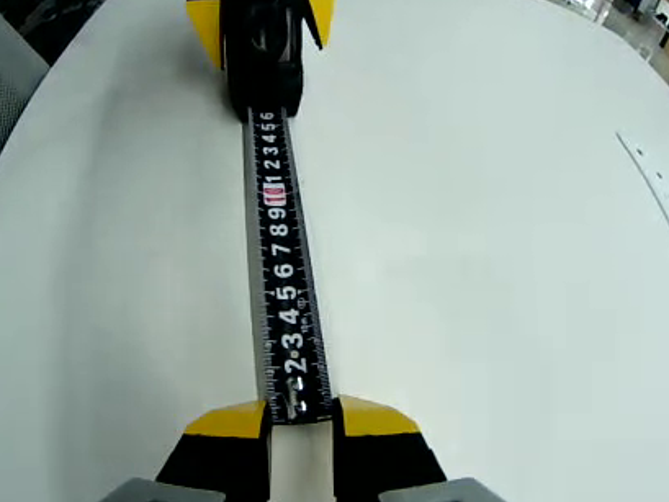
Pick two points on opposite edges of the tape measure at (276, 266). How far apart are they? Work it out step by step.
True size ≈ 2.3 cm
Opposite edges: (258, 269), (310, 261)
Apparent size = √((310 − 258)² + (269 − 261)²) = 53 px
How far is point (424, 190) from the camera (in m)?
0.182
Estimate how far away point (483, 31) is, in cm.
30.3
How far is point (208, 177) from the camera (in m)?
0.186
